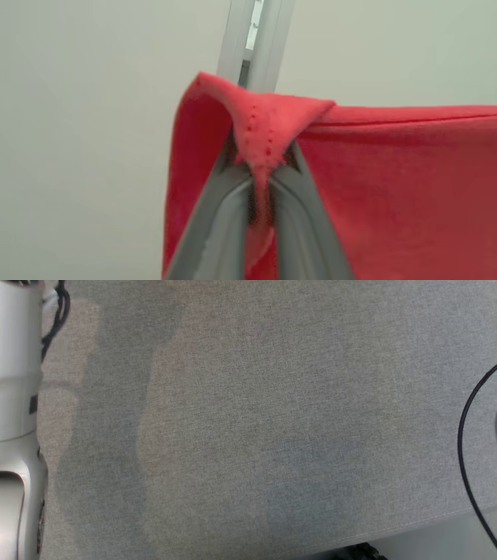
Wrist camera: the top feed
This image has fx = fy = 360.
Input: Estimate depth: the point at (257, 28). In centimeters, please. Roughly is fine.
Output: Approx. 45 cm.
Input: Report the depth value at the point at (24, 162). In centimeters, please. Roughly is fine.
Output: Approx. 36 cm.
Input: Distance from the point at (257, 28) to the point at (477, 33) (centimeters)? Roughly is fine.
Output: Approx. 40 cm.
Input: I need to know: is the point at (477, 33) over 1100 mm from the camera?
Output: No.
